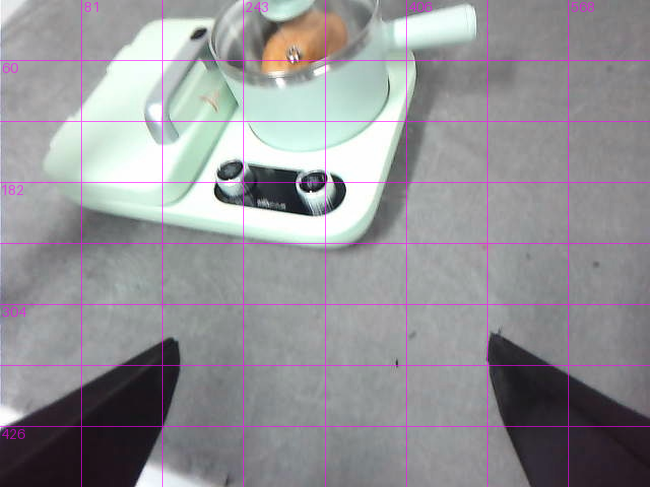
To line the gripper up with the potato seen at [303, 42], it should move 26 millimetres left and 90 millimetres up.
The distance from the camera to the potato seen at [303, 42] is 401 millimetres.
